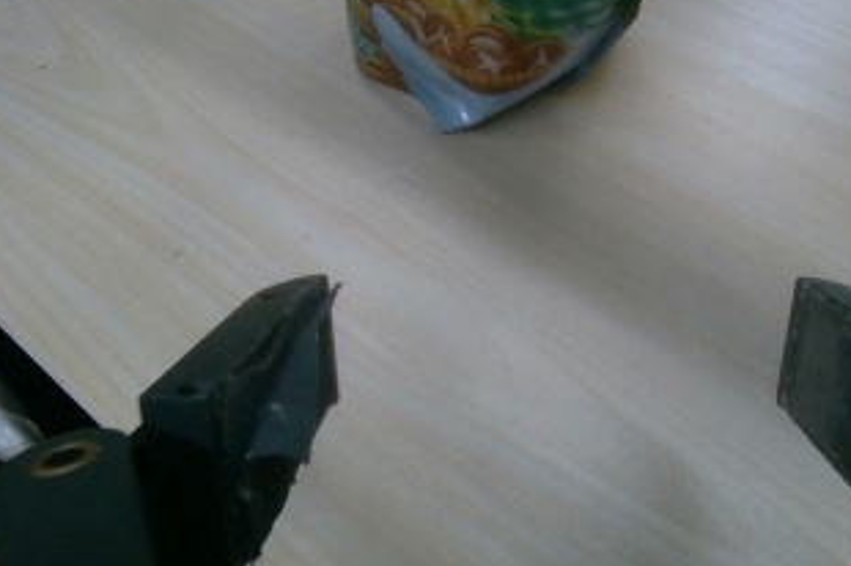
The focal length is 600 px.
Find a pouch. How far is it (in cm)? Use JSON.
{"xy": [498, 20], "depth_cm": 14.2}
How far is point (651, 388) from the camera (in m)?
0.141
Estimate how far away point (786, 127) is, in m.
0.188
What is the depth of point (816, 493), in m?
0.129
